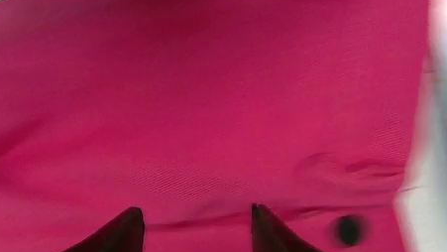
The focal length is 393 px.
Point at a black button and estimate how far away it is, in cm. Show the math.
Location: (348, 230)
Edge pixels: (347, 216), (350, 246)
Size in pixels = √((350 - 347)² + (246 - 216)²) = 30 px
Physical size ≈ 1.9 cm
Depth = focal length × physical size / size in pixels = 393 × 1.9 / 30 = 24.9 cm
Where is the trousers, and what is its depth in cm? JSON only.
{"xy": [189, 72], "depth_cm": 25.1}
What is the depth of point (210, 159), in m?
0.252
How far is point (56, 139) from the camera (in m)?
0.277
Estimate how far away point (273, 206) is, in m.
0.257
